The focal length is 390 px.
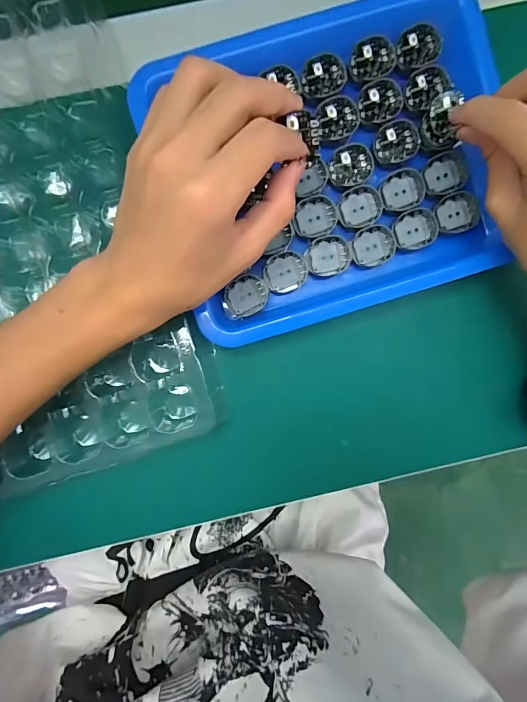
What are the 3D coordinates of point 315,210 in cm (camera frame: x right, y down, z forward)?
(3.4, -9.1, 25.4)

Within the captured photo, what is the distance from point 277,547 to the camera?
0.365 meters

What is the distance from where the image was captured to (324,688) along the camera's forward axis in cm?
19.5

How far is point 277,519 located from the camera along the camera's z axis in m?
0.378

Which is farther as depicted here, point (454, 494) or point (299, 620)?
point (454, 494)

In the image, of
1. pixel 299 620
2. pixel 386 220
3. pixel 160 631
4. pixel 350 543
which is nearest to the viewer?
pixel 299 620

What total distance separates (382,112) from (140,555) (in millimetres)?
412

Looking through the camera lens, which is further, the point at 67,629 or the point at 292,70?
the point at 67,629

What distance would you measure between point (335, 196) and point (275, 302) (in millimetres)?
78

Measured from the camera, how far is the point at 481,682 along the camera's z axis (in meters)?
0.206

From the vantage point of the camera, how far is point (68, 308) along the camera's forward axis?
19.9cm

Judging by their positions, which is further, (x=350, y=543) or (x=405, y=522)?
(x=405, y=522)

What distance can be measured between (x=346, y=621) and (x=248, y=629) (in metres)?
0.062

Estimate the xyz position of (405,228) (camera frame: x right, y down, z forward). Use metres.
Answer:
(0.093, -0.080, 0.257)

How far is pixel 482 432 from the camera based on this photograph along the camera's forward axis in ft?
0.913

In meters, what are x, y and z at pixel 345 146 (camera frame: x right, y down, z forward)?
(0.052, -0.130, 0.248)

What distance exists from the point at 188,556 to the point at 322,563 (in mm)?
142

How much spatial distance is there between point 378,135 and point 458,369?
0.169 meters

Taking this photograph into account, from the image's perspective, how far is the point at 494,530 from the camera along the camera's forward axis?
922 mm

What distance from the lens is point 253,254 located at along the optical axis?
0.670 feet

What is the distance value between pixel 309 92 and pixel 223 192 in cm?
13.9

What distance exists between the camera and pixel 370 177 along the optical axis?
25.3 centimetres

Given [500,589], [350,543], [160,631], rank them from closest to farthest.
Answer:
[500,589] → [160,631] → [350,543]
